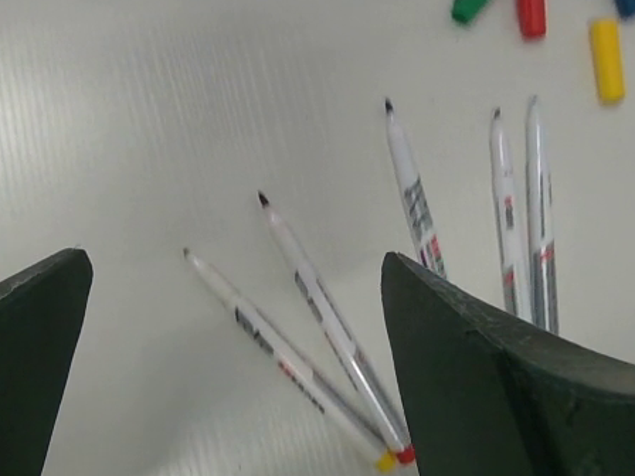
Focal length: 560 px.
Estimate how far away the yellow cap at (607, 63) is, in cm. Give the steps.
True span ≈ 4.4 cm
Edges: (602, 18), (612, 103)
Span in the image = √((612 − 602)² + (103 − 18)²) = 86 px
Depth = focal length × true span ÷ span in the image = 560 × 4.4 ÷ 86 = 28.7 cm
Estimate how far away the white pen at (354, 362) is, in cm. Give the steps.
True span ≈ 13.4 cm
Edges: (259, 195), (410, 461)
Span in the image = √((410 − 259)² + (461 − 195)²) = 306 px
Depth = focal length × true span ÷ span in the image = 560 × 13.4 ÷ 306 = 24.5 cm
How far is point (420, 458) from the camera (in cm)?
11.5
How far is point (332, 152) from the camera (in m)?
0.259
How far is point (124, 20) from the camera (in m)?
0.251
